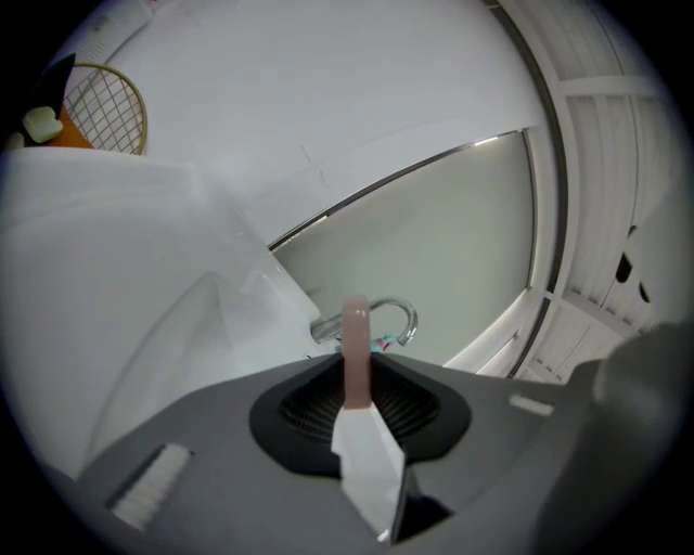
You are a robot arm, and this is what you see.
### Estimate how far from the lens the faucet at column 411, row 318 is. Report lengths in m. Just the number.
0.348

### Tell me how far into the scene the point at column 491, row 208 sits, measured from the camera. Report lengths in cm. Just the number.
69.3

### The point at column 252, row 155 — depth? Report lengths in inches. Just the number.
10.4

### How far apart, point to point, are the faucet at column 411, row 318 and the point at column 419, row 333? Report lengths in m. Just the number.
0.633

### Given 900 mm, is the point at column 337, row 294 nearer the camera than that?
Yes

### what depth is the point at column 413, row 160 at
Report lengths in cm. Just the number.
35.5

